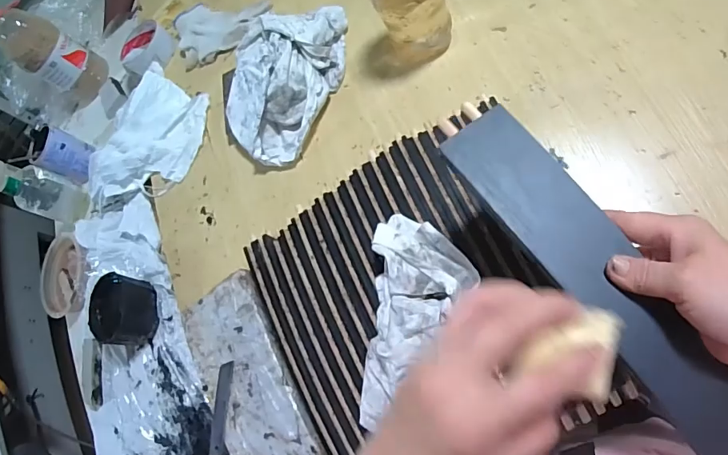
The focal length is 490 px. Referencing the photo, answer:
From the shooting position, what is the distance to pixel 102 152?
2.208ft

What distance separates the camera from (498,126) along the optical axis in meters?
0.319

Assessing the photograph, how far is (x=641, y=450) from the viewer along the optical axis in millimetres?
323

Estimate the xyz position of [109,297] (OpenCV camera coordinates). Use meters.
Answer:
(-0.347, 0.076, 0.591)

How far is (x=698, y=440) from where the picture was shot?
0.228m

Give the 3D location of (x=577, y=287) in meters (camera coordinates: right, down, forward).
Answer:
(0.126, 0.035, 0.273)

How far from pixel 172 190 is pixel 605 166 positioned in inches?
21.40

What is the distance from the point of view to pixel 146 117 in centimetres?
66.9

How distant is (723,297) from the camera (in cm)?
20.2

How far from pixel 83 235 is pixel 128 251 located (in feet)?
0.356

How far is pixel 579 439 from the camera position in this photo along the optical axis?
1.188 ft

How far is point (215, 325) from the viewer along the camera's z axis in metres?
0.482

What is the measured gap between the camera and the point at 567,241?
283 millimetres

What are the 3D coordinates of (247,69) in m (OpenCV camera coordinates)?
(-0.151, -0.190, 0.572)

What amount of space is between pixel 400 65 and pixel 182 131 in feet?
1.024
